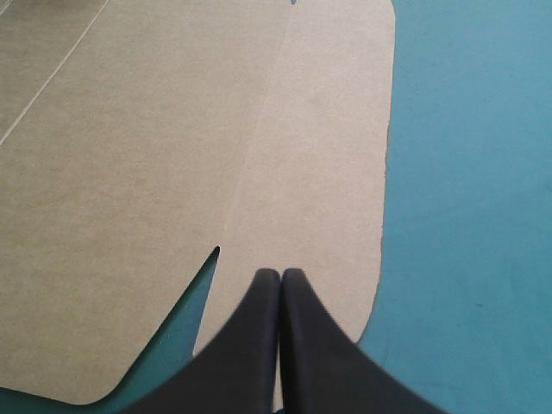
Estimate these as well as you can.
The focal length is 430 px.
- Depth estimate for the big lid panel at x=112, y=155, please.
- roughly 30.0 centimetres
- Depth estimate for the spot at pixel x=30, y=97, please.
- roughly 33.0 centimetres
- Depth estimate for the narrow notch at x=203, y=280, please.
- roughly 25.1 centimetres
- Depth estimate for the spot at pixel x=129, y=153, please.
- roughly 30.2 centimetres
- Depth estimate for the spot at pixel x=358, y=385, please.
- roughly 6.7 centimetres
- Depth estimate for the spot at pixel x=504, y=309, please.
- roughly 24.8 centimetres
